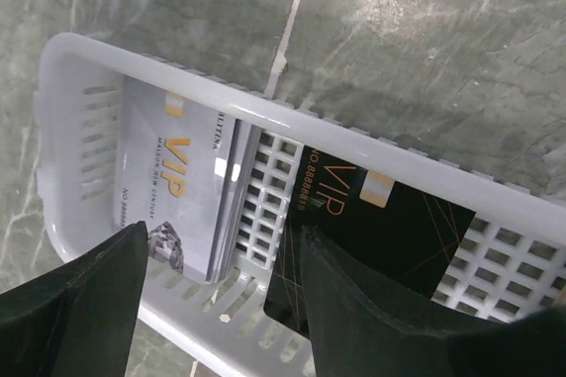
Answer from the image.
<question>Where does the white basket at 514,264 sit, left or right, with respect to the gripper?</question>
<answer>Right.</answer>
